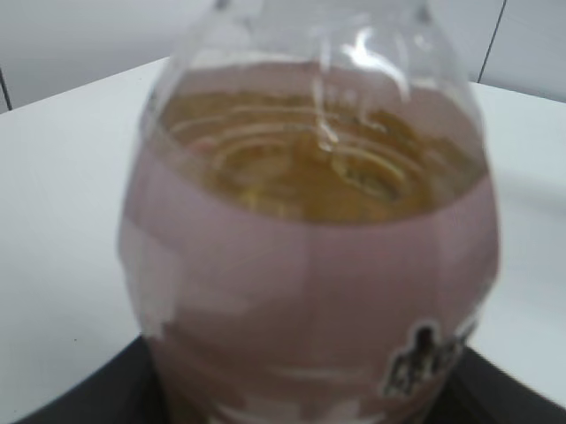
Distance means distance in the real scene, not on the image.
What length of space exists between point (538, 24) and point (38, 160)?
1.891ft

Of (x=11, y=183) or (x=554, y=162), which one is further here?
(x=554, y=162)

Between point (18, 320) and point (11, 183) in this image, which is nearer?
point (18, 320)

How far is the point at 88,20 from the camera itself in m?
0.537

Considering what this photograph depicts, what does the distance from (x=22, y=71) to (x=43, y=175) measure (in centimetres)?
24.8

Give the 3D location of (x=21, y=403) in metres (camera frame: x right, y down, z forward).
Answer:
(-0.106, 0.083, 0.177)

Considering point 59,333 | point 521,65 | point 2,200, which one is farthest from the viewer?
point 521,65

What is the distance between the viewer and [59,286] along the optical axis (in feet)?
0.748

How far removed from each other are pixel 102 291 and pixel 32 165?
14.2 centimetres

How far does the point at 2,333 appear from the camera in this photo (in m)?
0.202

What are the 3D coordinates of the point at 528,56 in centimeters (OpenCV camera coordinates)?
(31.7, -18.2, 56.7)

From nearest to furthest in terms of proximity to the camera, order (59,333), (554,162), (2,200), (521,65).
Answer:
(59,333)
(2,200)
(554,162)
(521,65)

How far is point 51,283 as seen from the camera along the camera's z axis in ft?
0.751

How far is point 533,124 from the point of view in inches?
18.56

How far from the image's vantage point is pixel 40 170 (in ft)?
1.021

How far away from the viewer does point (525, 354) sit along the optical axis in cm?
22.3

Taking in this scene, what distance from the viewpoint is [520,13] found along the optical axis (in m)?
0.552

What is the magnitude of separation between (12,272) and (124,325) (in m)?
0.073

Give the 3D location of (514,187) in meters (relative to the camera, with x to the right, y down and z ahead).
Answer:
(0.189, -0.008, 0.359)

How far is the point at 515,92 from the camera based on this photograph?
21.78 inches

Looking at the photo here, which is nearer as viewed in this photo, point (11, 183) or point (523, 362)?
point (523, 362)

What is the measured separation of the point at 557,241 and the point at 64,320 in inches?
12.31

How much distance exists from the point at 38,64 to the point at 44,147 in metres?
0.220
